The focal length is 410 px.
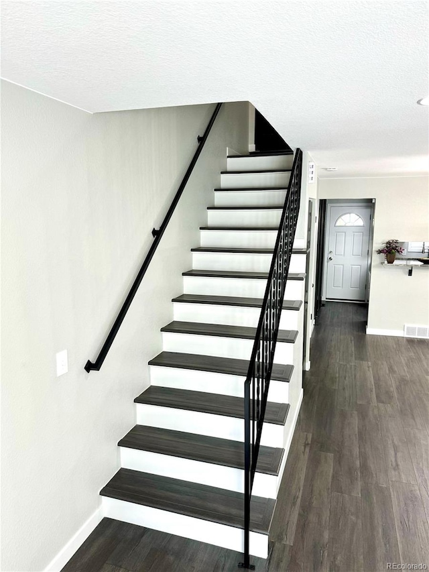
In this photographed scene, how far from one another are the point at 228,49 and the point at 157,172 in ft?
5.82

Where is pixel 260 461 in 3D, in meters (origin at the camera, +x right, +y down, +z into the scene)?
(0.28, 1.08, 2.54)

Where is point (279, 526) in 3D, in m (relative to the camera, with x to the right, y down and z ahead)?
(0.39, 1.45, 2.50)

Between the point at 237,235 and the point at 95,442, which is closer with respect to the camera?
the point at 95,442

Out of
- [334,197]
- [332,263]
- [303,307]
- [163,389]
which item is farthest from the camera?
[332,263]

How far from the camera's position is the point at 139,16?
3.76ft

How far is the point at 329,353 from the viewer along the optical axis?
563cm

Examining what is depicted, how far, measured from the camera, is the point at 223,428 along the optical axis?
2752 millimetres

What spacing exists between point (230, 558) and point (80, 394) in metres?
1.22

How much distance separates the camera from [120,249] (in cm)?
259

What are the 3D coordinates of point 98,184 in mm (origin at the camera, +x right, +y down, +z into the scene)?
(-656, -574, 2350)

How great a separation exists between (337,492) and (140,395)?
150cm

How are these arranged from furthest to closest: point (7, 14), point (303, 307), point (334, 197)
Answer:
point (334, 197) > point (303, 307) > point (7, 14)

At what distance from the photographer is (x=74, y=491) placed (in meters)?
2.28

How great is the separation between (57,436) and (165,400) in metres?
0.89

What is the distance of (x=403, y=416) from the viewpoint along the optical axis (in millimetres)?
3816

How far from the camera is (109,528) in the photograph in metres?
2.47

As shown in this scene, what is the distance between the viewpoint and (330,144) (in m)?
3.33

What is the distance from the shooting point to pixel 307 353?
16.2ft

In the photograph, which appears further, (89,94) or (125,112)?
(125,112)

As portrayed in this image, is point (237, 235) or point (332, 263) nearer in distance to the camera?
point (237, 235)

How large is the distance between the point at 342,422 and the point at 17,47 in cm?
359

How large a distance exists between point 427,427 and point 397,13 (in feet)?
11.3
